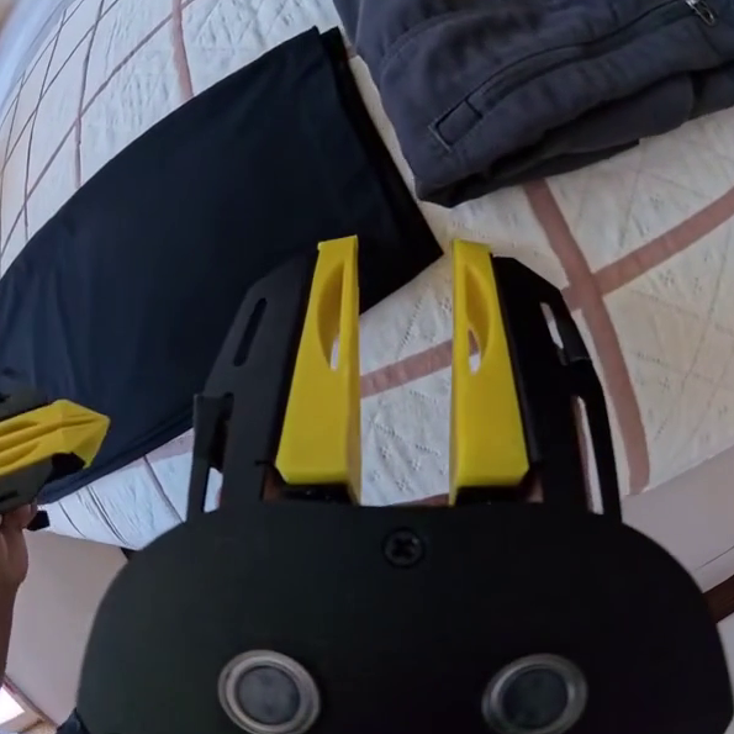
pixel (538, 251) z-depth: 159 mm
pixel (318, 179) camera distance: 189 mm
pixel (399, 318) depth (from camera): 195 mm
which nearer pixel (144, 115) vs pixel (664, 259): pixel (664, 259)
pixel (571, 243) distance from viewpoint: 152 mm
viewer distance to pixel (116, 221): 261 mm
